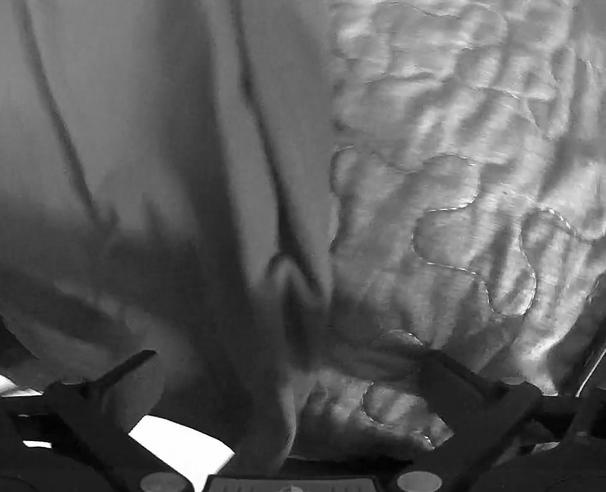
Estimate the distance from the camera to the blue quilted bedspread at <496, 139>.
From where the picture was taken, the blue quilted bedspread at <496, 139> is about 13.0cm away.
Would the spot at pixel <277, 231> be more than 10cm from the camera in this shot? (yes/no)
Yes.
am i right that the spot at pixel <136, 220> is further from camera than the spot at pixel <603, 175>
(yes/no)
Yes.
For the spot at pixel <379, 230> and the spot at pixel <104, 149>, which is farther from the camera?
Of the pair the spot at pixel <379, 230> and the spot at pixel <104, 149>, the one farther out is the spot at pixel <104, 149>.
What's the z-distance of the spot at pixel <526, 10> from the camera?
The camera's distance to the spot at pixel <526, 10> comes out to 13.0cm.
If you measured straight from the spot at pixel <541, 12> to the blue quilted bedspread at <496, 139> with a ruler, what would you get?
The real-world distance between the spot at pixel <541, 12> and the blue quilted bedspread at <496, 139> is approximately 6.1cm.
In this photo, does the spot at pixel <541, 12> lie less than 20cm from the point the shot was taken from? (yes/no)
Yes.
